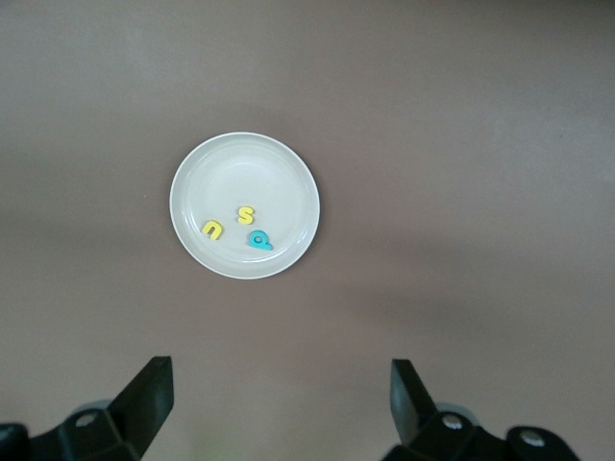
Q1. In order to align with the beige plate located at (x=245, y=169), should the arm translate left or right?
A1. left

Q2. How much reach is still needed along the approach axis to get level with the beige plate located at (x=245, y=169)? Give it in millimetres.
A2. 350 mm

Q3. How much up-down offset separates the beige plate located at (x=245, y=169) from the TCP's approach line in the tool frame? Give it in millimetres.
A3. up: 104 mm

